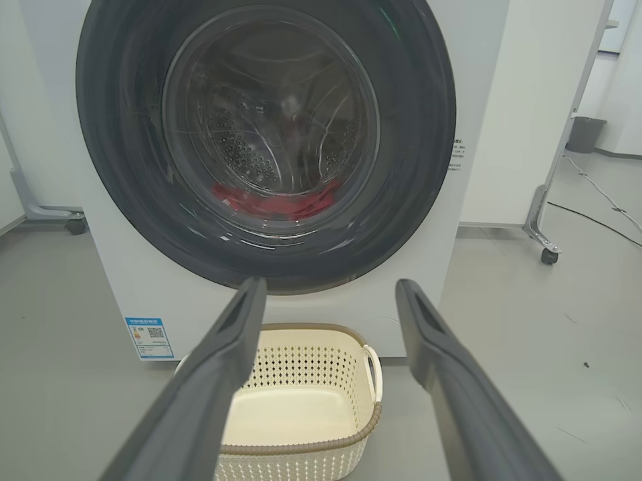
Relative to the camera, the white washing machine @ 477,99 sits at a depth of 39.4 cm.
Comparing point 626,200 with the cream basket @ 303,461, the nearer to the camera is the cream basket @ 303,461.
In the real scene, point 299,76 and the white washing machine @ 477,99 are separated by 22.4 cm, point to point.
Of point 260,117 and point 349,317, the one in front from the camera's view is point 260,117.
